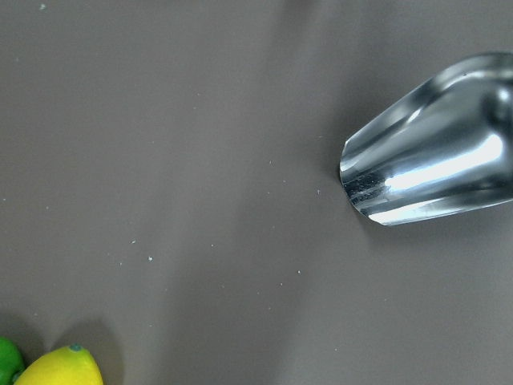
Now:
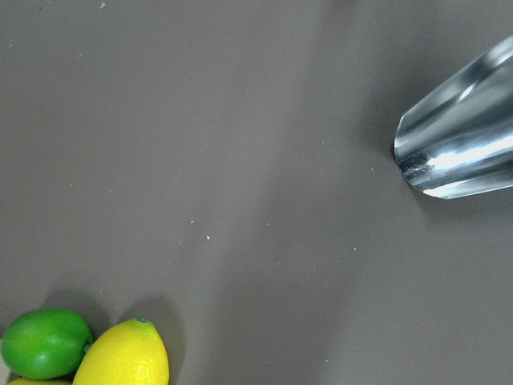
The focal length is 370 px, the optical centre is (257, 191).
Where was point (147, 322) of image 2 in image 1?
[82, 350]
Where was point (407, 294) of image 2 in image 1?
[350, 319]
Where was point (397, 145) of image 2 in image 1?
[342, 169]
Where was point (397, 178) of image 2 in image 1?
[343, 201]
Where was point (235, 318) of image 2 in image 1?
[176, 343]
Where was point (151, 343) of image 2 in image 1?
[83, 373]
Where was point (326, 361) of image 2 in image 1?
out of view
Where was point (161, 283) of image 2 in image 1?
[99, 306]
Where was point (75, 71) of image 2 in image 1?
[11, 77]
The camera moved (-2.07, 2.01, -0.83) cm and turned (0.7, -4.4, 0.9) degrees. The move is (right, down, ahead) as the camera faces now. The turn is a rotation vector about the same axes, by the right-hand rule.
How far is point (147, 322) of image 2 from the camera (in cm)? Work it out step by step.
In image 1: (82, 350)
Lens distortion: small
Corrected for the turn = (82, 350) rotated by (-0.7, 4.4, -0.9) degrees = (117, 353)
Disparity in y = 353 - 322 = 31 px
Pixels from centre = 353 - 191 = 162 px
Depth = (focal length · move down - pixels from centre · move ahead) / disparity = (370 · 2.01 - 162 · (-0.83)) / 31 = (743.7 - (-134.46)) / 31 = 878.16 / 31 = 28.3 cm
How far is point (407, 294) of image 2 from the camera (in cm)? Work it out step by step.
In image 1: (350, 319)
Lens distortion: small
Corrected for the turn = (350, 319) rotated by (-0.7, 4.4, -0.9) degrees = (383, 325)
Disparity in y = 325 - 294 = 31 px
Pixels from centre = 325 - 191 = 134 px
Depth = (focal length · move down - pixels from centre · move ahead) / disparity = (370 · 2.01 - 134 · (-0.83)) / 31 = (743.7 - (-111.22)) / 31 = 854.92 / 31 = 27.6 cm
